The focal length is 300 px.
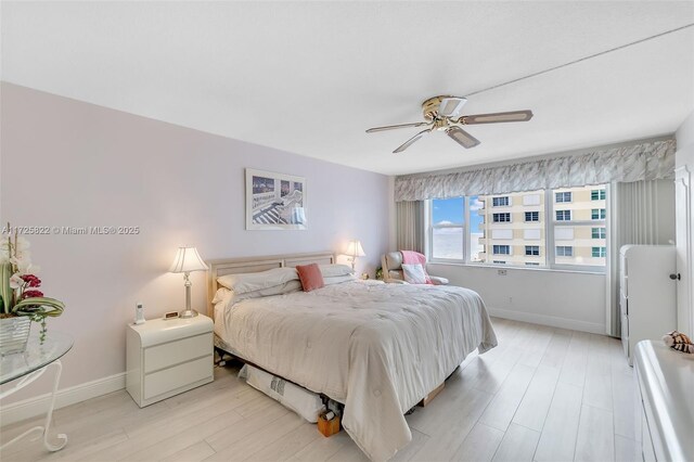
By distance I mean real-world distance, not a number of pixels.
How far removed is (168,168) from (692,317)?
441 centimetres

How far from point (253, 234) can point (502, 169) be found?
3.78 m

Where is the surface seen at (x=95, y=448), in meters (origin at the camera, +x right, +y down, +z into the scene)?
(-1.62, 1.40, 1.94)

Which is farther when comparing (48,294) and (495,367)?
(495,367)

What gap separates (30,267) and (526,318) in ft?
17.5

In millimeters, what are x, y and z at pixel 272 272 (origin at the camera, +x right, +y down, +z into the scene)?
(-847, 476, 3436)

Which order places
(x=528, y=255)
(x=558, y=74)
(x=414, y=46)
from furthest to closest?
(x=528, y=255)
(x=558, y=74)
(x=414, y=46)

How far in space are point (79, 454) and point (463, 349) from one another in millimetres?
2901

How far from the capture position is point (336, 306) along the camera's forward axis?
2.74 meters

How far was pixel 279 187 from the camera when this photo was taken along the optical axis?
398 cm

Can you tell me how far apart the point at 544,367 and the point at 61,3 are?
4.45 m

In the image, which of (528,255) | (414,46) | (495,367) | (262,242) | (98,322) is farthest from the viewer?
(528,255)

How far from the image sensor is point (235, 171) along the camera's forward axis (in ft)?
11.7

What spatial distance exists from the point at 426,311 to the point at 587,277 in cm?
300

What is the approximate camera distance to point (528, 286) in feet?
14.7

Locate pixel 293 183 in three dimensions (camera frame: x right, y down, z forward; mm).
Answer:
(-739, -650, 4148)

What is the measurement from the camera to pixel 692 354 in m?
1.27

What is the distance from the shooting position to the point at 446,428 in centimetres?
210

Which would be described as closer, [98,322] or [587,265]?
[98,322]

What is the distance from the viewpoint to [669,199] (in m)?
3.45

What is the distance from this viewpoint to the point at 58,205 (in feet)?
7.93

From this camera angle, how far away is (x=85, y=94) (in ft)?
7.90

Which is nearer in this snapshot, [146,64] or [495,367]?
[146,64]
